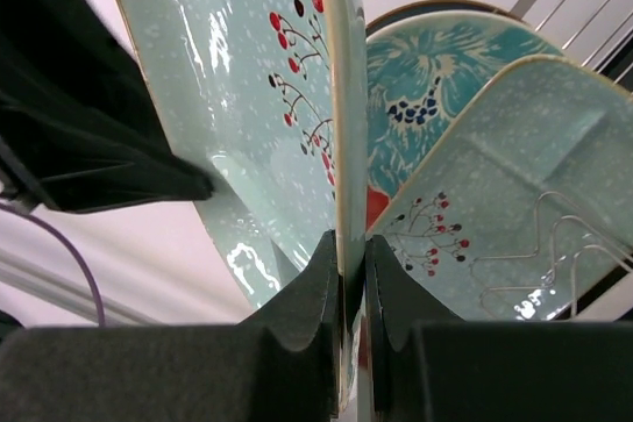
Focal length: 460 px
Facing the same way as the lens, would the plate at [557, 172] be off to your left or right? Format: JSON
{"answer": "right"}

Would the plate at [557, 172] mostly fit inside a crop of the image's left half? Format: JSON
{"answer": "no"}

